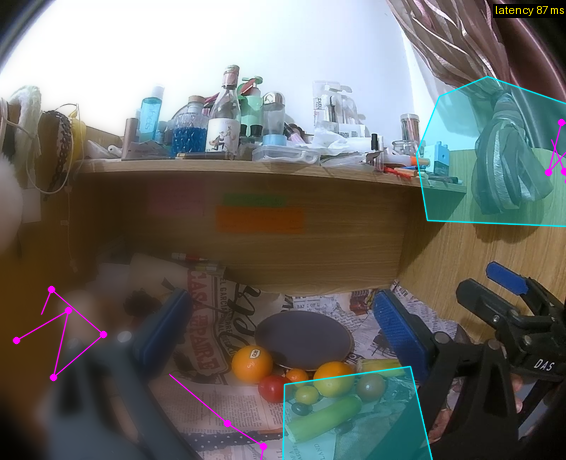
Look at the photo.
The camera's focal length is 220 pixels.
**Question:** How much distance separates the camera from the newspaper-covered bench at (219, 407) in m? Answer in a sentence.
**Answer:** Measured from the camera, the newspaper-covered bench at (219, 407) is 0.223 meters away.

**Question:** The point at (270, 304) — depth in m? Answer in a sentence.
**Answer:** Looking through the camera, the point at (270, 304) is about 0.497 meters away.

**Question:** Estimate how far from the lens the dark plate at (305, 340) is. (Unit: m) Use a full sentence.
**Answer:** The distance from the camera to the dark plate at (305, 340) comes out to 0.407 meters.

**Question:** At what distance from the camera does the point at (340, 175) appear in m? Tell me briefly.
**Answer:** The camera depth at the point at (340, 175) is 0.292 meters.

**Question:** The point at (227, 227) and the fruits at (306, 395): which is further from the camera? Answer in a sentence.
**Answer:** Seen from the camera, of the point at (227, 227) and the fruits at (306, 395) the further one is the point at (227, 227).

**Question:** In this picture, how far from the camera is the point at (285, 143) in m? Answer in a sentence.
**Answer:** Measured from the camera, the point at (285, 143) is 0.289 meters away.

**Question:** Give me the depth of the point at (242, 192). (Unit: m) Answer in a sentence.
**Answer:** The z-distance from the camera to the point at (242, 192) is 0.487 meters.

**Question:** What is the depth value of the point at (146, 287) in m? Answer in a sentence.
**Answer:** The range from the camera to the point at (146, 287) is 0.346 meters.

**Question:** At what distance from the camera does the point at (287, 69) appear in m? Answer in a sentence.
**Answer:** The camera sees the point at (287, 69) at a depth of 0.453 meters.

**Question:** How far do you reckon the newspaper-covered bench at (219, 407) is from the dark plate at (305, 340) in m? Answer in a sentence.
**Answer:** The segment joining the newspaper-covered bench at (219, 407) and the dark plate at (305, 340) has a length of 0.230 meters.

